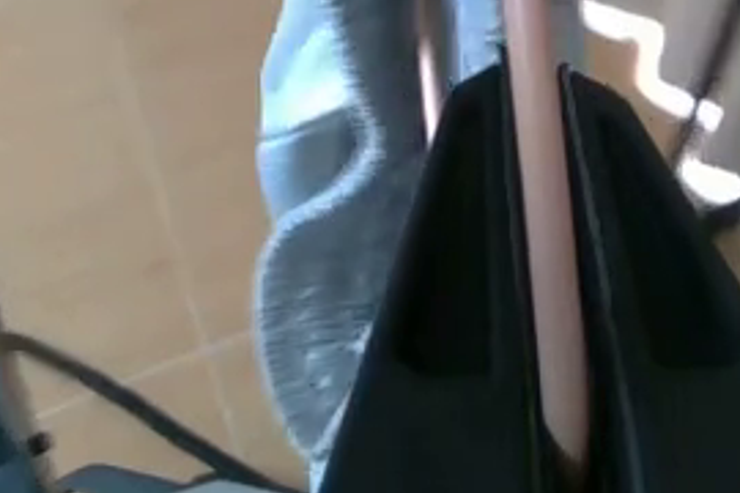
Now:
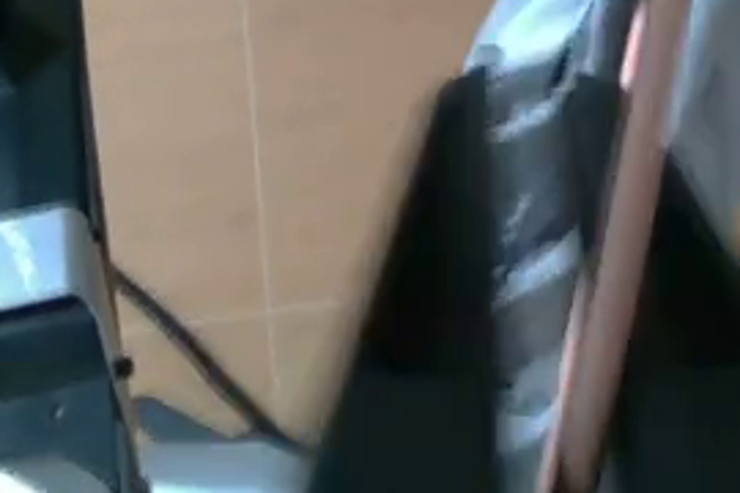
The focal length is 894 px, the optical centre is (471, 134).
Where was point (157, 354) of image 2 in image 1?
[98, 420]
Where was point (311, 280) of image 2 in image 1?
[241, 311]
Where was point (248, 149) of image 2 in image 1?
[149, 195]
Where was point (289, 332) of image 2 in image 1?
[229, 368]
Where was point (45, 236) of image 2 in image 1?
out of view
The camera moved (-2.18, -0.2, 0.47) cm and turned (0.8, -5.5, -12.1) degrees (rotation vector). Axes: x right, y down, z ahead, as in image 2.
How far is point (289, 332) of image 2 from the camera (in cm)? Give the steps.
In image 1: (229, 368)
Lens distortion: small
With the camera's turn undone = (229, 368) rotated by (-0.8, 5.5, 12.1) degrees = (274, 330)
Shift in x = 274 − 289 = -15 px
Pixels from centre = 274 − 471 = -197 px
Depth = (focal length × move right − pixels from centre × move ahead) / shift = (894 × (-2.18) − (-197) × 0.47) / (-15) = (-1948.92 − (-92.59)) / (-15) = -1856.33 / (-15) = 123.8 cm
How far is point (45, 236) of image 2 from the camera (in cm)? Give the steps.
In image 1: out of view, so can't triangulate
Depth by eye ≈ 42.4 cm
